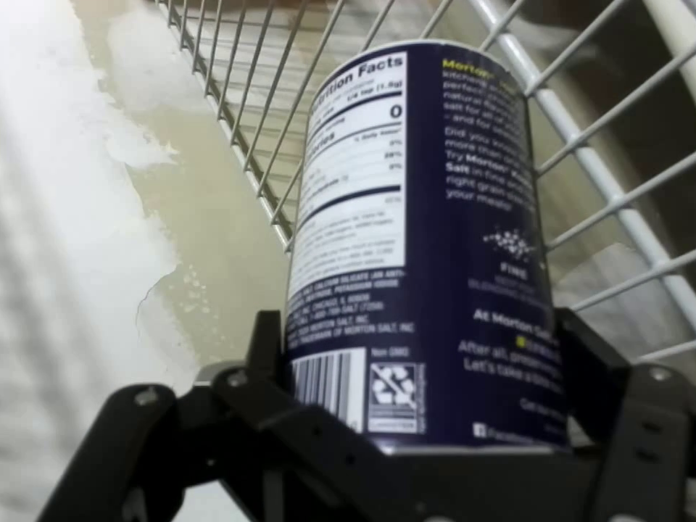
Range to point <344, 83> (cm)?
17.0
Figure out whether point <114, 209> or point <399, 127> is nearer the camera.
point <399, 127>
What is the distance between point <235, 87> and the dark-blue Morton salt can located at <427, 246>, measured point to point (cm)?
32.3
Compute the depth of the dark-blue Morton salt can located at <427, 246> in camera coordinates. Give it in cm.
13.4
